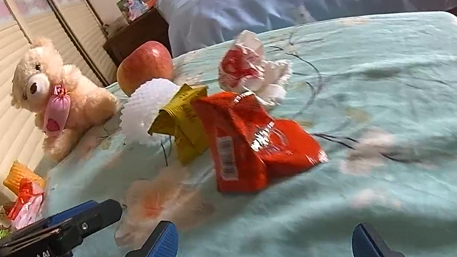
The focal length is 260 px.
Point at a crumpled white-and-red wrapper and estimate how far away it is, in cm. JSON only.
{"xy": [247, 63], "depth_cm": 20.3}
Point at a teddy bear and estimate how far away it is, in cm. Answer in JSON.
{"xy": [52, 93], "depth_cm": 33.5}
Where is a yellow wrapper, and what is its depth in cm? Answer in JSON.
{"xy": [183, 121], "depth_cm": 22.1}
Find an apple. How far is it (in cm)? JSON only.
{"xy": [144, 66], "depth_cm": 32.4}
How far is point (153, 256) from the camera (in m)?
0.088
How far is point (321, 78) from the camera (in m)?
0.239
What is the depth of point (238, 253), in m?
0.151
